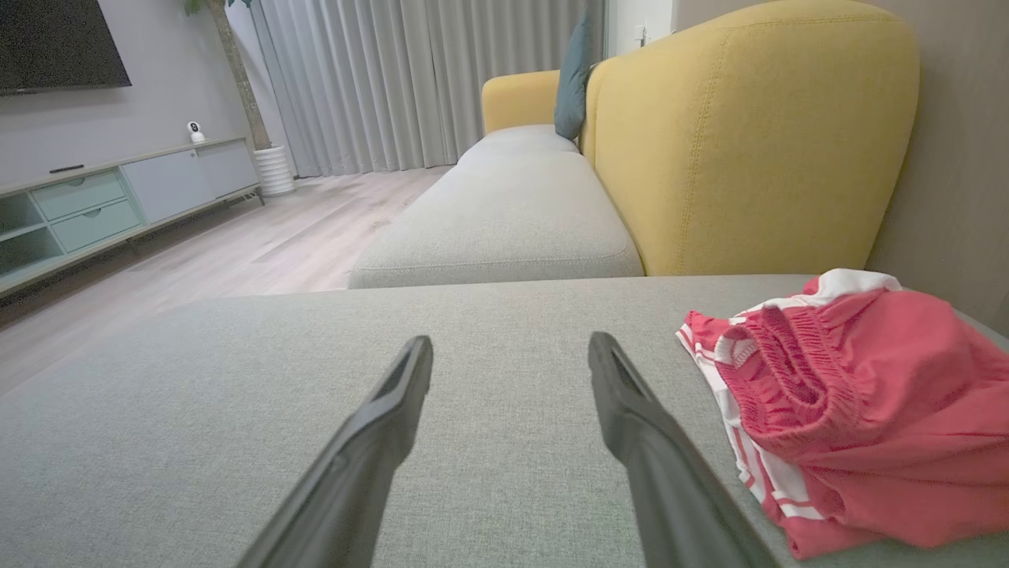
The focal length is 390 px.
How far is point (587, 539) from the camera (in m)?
0.216
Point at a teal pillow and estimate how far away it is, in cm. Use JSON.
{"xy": [569, 111], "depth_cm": 173.1}
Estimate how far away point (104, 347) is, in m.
0.484
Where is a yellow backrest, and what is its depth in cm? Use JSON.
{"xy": [751, 121], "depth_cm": 48.7}
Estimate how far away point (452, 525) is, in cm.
23.0
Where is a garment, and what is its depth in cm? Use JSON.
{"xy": [860, 381], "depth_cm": 19.8}
